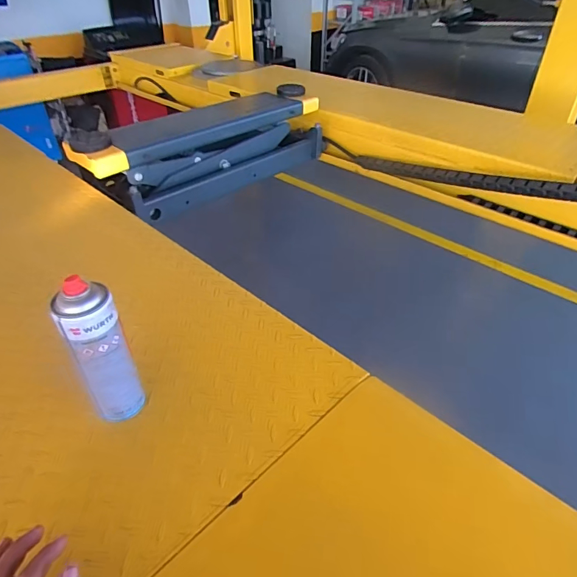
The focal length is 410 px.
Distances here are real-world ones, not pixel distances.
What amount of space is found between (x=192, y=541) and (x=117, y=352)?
0.228 meters

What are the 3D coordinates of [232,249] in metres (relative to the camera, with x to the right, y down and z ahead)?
(-0.397, -0.277, 2.921)

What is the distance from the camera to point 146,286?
0.796 metres

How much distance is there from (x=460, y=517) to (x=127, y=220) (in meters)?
0.873

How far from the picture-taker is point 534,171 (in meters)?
1.243

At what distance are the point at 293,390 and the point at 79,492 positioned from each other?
0.295 metres

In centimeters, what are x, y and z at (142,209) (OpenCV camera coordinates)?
(-43.3, -23.5, 122.3)

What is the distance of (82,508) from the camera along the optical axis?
0.480 m

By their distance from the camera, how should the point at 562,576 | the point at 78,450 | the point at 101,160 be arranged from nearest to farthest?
1. the point at 562,576
2. the point at 78,450
3. the point at 101,160

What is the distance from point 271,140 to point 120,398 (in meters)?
1.248

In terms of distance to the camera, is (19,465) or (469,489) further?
(19,465)

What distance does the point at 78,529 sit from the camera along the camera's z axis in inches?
18.03

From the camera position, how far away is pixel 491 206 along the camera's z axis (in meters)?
1.324

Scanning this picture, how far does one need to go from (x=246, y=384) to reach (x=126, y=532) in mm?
233

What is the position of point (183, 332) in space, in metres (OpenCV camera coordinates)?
(-0.177, 0.074, 0.697)

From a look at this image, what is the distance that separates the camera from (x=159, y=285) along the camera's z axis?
2.639 feet

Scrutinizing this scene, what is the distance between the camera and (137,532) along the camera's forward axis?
0.457m

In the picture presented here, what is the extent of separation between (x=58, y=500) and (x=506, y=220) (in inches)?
52.59

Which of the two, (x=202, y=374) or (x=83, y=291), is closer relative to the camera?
(x=83, y=291)

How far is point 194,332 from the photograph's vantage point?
700 millimetres

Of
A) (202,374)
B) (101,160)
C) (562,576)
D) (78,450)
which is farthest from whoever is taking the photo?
(101,160)

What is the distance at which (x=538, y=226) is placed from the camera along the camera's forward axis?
1229mm
